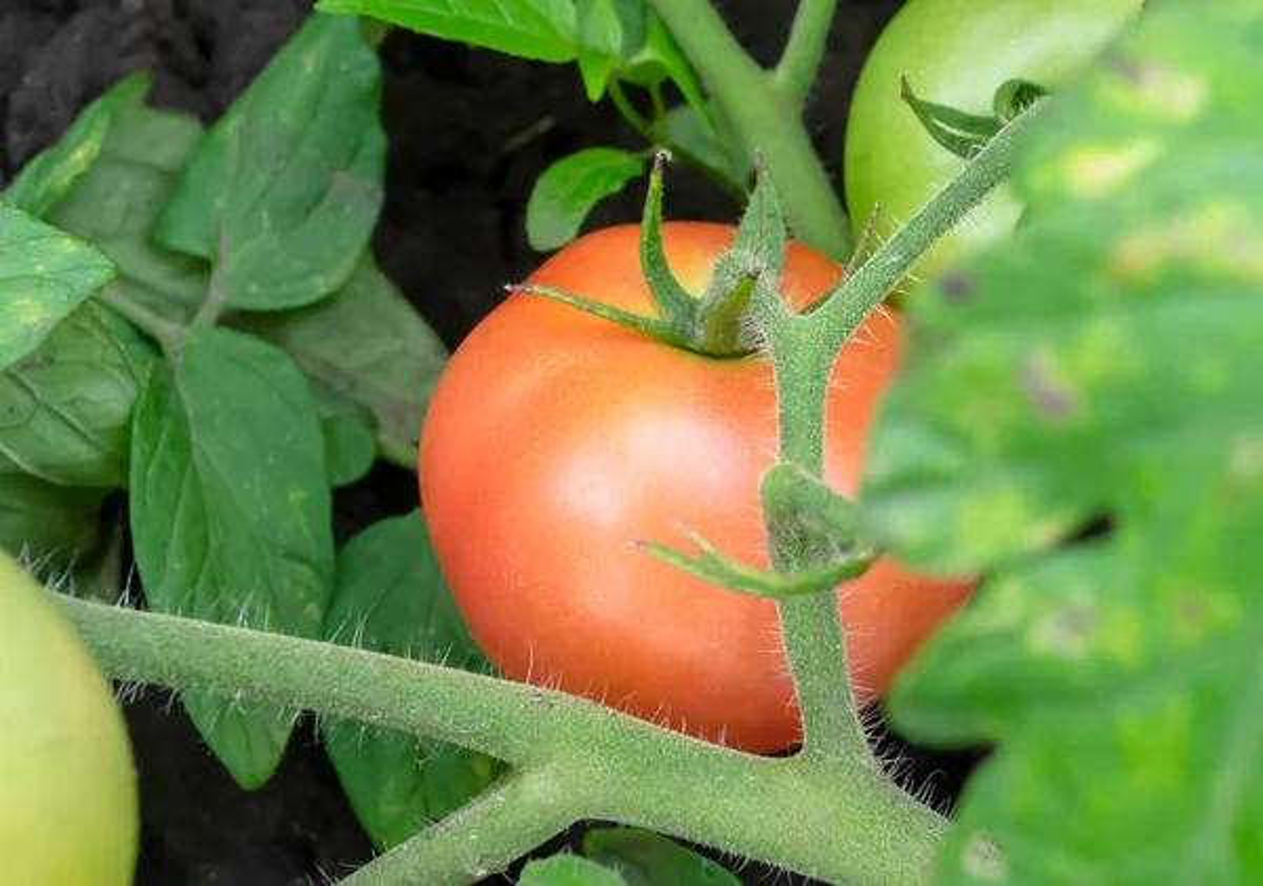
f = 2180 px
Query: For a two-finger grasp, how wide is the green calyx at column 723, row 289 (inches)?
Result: 1.5 in
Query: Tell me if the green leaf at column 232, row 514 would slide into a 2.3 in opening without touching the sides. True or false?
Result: true
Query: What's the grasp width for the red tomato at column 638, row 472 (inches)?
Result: 2.8 in
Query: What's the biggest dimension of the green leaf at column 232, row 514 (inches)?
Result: 2.8 in
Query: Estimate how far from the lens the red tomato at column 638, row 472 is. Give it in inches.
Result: 11.2 in
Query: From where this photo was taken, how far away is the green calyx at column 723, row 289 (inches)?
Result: 11.1 in
